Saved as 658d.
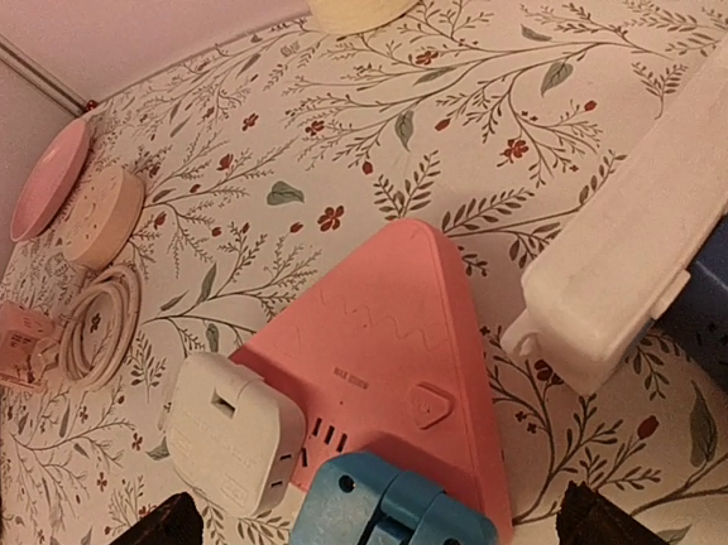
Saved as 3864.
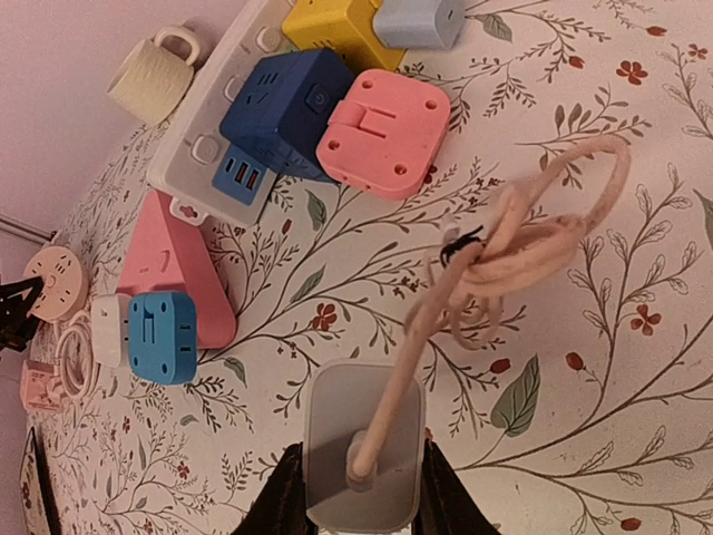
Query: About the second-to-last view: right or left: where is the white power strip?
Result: Right
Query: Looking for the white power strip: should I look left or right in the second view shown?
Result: Left
